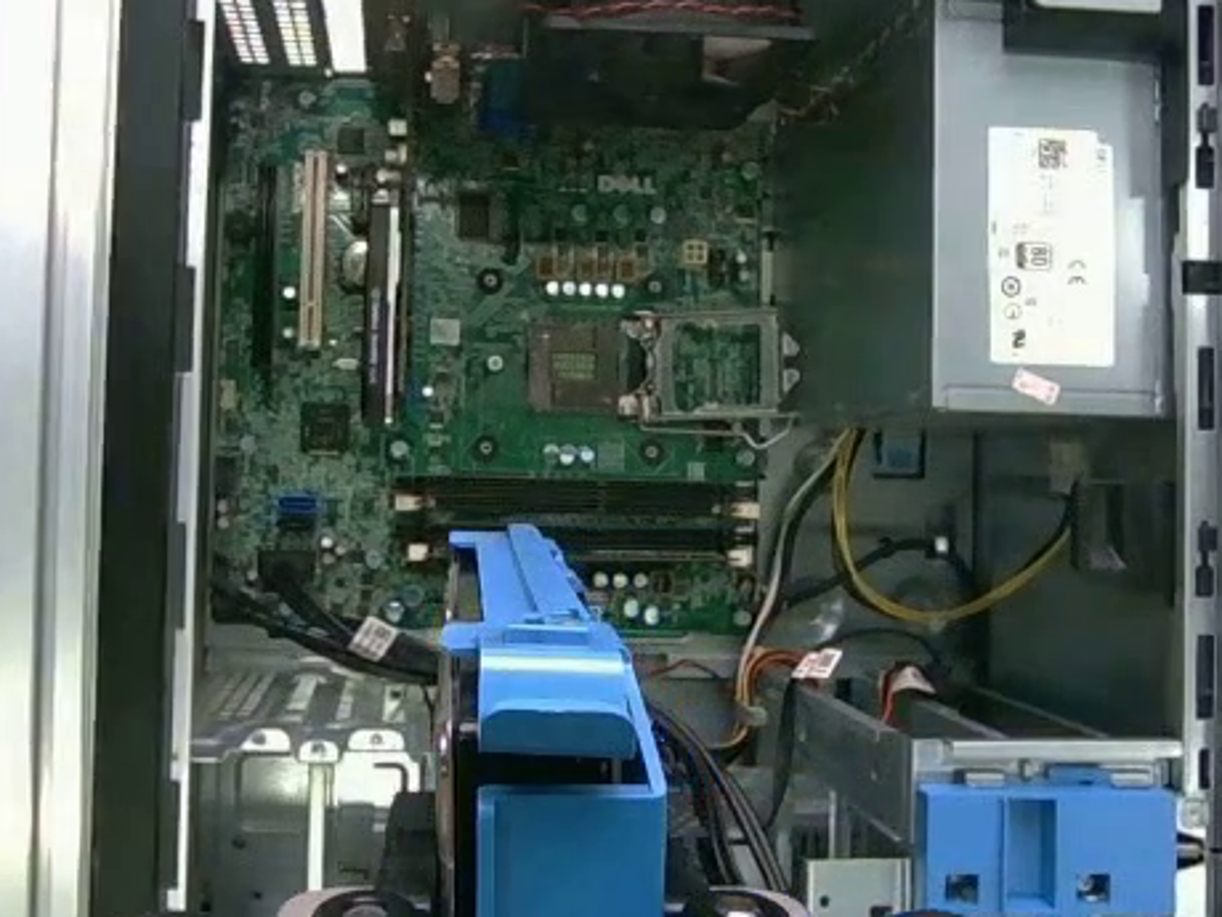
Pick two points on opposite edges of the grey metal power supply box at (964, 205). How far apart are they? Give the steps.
Actual size ≈ 15.0 cm
Edges: (787, 205), (1159, 205)
Size in pixels = 1159 − 787 = 372 px
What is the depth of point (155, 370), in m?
0.308
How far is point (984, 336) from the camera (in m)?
0.341
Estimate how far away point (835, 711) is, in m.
0.377
